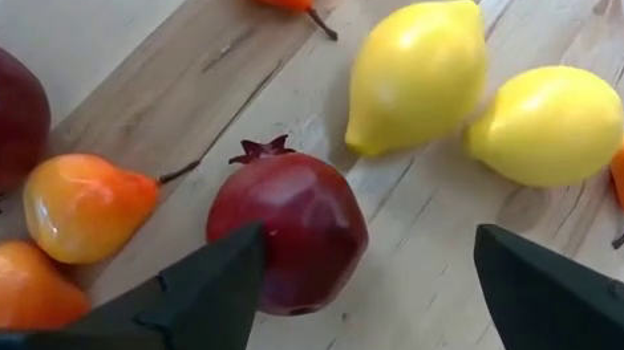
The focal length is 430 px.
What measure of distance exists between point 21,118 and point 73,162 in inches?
0.68

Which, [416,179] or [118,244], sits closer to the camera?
[118,244]

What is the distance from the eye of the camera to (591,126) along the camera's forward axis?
0.451 ft

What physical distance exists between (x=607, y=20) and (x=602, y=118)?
0.277 ft

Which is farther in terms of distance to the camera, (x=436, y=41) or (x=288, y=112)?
(x=288, y=112)

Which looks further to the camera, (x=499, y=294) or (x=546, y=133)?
(x=546, y=133)

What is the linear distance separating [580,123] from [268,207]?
10.6 centimetres

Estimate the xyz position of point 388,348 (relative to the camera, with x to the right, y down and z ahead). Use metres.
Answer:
(0.028, 0.063, 0.154)

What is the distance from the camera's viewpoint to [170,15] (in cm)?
15.7

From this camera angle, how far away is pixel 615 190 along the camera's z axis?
0.588ft

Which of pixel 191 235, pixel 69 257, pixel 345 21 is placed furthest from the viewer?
pixel 345 21

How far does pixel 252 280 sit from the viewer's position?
0.100 meters

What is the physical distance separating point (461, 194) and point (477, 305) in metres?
0.043

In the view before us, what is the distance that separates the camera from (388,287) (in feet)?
0.516

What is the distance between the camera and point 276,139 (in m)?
0.157

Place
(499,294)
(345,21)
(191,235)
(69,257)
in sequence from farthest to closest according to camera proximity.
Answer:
(345,21)
(191,235)
(69,257)
(499,294)

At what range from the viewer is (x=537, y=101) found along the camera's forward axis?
13.9cm

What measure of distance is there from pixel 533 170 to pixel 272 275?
0.098 metres

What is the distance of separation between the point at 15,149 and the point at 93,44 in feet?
0.165

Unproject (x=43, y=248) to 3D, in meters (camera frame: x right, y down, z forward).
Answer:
(-0.075, 0.021, 0.122)

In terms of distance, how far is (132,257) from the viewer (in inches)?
5.67

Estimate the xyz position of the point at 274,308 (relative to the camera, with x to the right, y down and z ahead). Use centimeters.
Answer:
(-1.0, 3.6, 11.8)

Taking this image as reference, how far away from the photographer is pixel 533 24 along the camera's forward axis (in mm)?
183
